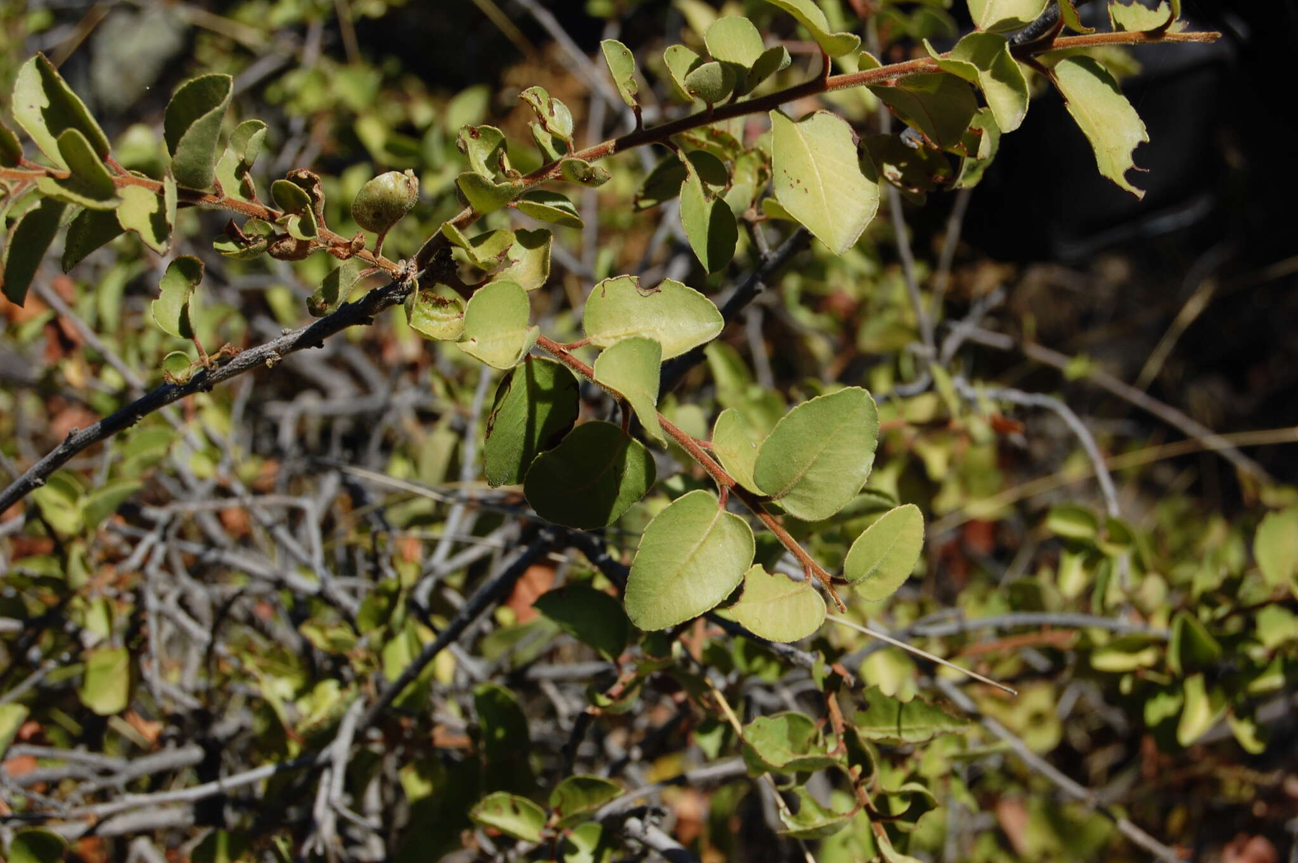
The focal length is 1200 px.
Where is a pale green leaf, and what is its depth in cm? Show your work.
Position in the image: (687, 562)
Opposite edges: (635, 623), (728, 513)
Span in pixels = sqrt((728 - 635)^2 + (623 - 513)^2) = 144 px
Real span ≈ 2.6 cm
Distance from the camera = focal length * real span / span in pixels = 1200 * 2.6 / 144 = 21.7 cm
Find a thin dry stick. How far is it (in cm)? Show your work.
Position in the image: (918, 653)
Opposite edges: (827, 614), (1016, 692)
Span in pixels = sqrt((1016 - 827)^2 + (692 - 614)^2) = 204 px
Real span ≈ 4.3 cm
Distance from the camera = focal length * real span / span in pixels = 1200 * 4.3 / 204 = 25.3 cm
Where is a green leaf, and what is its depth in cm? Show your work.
Position in the image: (823, 178)
Opposite edges: (776, 111), (854, 244)
Span in pixels = sqrt((854 - 776)^2 + (244 - 111)^2) = 154 px
Real span ≈ 2.9 cm
Distance from the camera = focal length * real span / span in pixels = 1200 * 2.9 / 154 = 22.6 cm
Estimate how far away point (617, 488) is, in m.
0.225
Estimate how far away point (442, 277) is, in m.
0.226
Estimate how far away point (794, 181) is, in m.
0.221
